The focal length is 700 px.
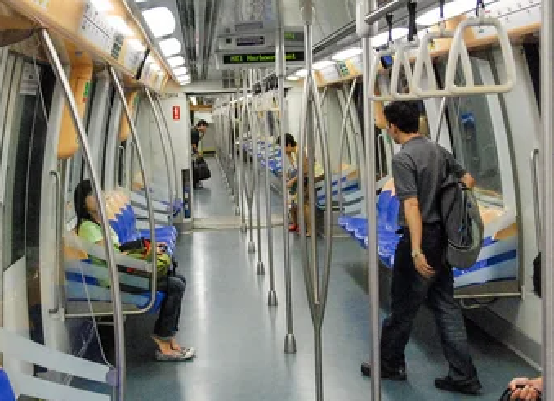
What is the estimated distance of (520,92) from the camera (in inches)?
201

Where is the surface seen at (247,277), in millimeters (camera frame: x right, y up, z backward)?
(-339, -873, -7961)

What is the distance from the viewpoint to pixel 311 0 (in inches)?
189

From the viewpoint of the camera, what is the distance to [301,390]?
182 inches

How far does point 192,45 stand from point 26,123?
13.6 ft

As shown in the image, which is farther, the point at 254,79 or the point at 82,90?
the point at 254,79

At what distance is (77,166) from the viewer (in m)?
6.14

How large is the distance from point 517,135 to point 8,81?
3.62m

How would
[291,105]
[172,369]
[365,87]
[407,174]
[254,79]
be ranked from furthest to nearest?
[291,105]
[254,79]
[172,369]
[407,174]
[365,87]

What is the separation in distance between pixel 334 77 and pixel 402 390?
21.0 feet

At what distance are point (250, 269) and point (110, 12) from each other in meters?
4.67

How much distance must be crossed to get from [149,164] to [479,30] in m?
7.40

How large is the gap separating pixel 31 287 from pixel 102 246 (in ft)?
1.94

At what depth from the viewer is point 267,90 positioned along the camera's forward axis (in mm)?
10863

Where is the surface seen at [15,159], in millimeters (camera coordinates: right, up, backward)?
(-1547, 242, -4082)

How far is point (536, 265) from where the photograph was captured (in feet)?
7.75

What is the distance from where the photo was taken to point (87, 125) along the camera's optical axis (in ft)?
21.7

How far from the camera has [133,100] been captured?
357 inches

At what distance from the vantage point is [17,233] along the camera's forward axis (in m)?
4.16

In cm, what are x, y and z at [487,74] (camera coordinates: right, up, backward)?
(164, 98, -552)

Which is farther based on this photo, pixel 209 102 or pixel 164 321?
pixel 209 102

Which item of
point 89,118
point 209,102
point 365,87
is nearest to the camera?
point 365,87
